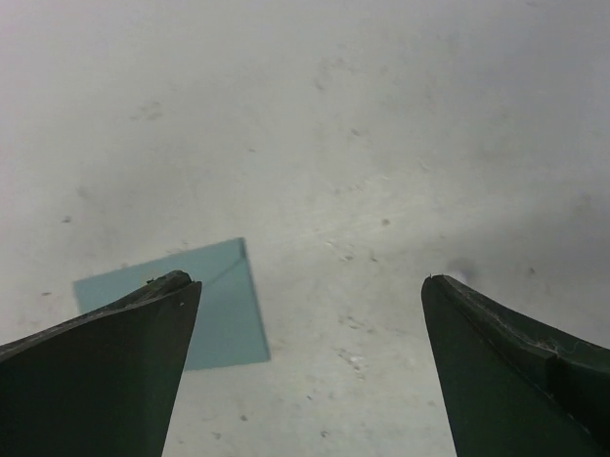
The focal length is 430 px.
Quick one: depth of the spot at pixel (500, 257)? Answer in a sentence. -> The camera is 294 mm from the spot at pixel (500, 257).
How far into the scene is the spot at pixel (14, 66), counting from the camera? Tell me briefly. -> 486 mm, roughly.
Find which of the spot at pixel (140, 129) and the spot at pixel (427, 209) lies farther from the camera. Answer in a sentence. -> I think the spot at pixel (140, 129).
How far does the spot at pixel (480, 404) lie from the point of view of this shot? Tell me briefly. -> Close to 96 mm.
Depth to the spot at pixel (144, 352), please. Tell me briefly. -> About 106 mm from the camera.
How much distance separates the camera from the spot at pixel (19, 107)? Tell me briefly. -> Around 487 mm.
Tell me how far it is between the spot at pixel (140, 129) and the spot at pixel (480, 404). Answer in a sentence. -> That's roughly 404 mm.
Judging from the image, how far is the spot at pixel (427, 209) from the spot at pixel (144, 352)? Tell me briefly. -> Just about 249 mm.
